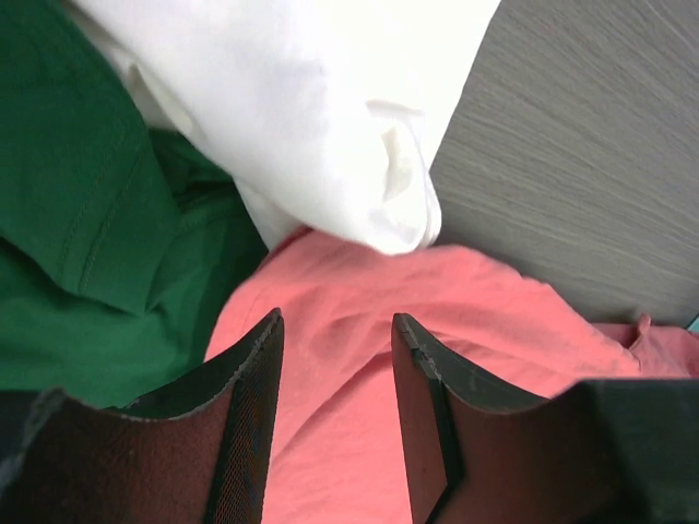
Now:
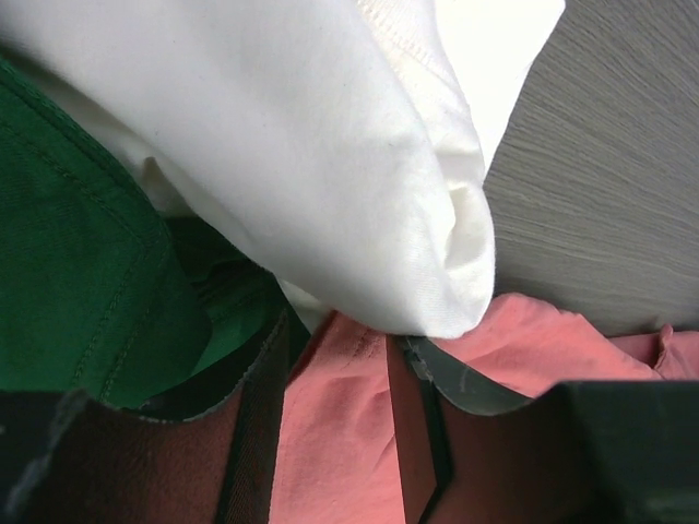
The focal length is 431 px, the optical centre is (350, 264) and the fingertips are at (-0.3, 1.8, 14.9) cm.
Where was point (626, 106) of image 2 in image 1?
[585, 93]
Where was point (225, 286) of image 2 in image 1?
[197, 202]
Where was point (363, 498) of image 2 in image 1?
[329, 447]
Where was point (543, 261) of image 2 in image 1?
[508, 234]
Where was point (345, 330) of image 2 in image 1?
[304, 252]
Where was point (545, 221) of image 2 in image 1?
[508, 194]
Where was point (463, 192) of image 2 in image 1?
[393, 133]
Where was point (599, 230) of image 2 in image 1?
[565, 211]
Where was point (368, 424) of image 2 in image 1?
[324, 346]
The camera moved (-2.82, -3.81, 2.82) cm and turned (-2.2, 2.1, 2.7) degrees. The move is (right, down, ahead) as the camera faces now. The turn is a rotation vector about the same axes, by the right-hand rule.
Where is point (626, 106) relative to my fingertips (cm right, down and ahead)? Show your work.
Same point in image 1: (585, 93)
Lens distortion: small
Without the rotation = (585, 93) rotated by (2.2, -2.1, -2.7) degrees = (560, 66)
Disparity in x = 560 - 626 = -66 px
Pixels from centre = 560 - 350 = 210 px
Depth = (focal length * move right - pixels from centre * move ahead) / disparity = (431 * (-2.82) - 210 * 2.82) / (-66) = (-1215.42 - 592.2) / (-66) = -1807.62 / (-66) = 27.4 cm
Right of the camera: about 17.8 cm
Down from the camera: about -10.2 cm
From the fingertips = (right, down, depth) - fingertips = (17.8, -10.2, 27.4) - (-0.3, 1.8, 14.9) = (18.1, -12.0, 12.5) cm
Would closing now pinch that exact spot? no
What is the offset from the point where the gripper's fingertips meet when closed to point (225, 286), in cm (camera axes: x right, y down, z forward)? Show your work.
Same point in image 1: (197, 202)
Lens distortion: small
Without the rotation = (197, 202) rotated by (2.2, -2.1, -2.7) degrees = (175, 192)
Disparity in y = 192 - 286 = -94 px
Pixels from centre = 192 - 264 = -72 px
Depth = (focal length * move down - pixels from centre * move ahead) / disparity = (431 * (-3.81) - (-72) * 2.82) / (-94) = (-1642.11 - (-203.04)) / (-94) = -1439.07 / (-94) = 15.3 cm
Right of the camera = (x - centre x) * depth / focal length = (225 - 350) * 15.3 / 431 = -4.4 cm
Down from the camera = (y - centre y) * depth / focal length = (286 - 264) * 15.3 / 431 = 0.8 cm
From the fingertips = (right, down, depth) - fingertips = (-4.4, 0.8, 15.3) - (-0.3, 1.8, 14.9) = (-4.1, -1.0, 0.4) cm
Would closing now pinch that exact spot? maybe
